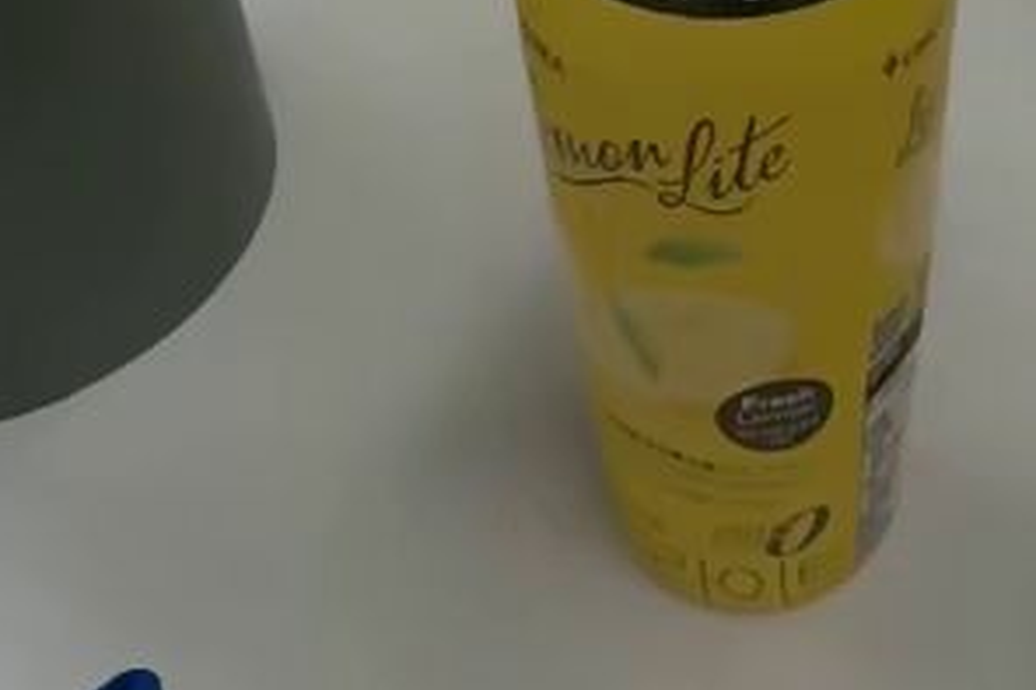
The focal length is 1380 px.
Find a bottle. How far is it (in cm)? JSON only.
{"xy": [736, 8], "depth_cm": 17.0}
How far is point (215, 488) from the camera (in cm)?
32.4
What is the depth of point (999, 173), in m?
0.369
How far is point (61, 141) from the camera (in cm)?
30.0
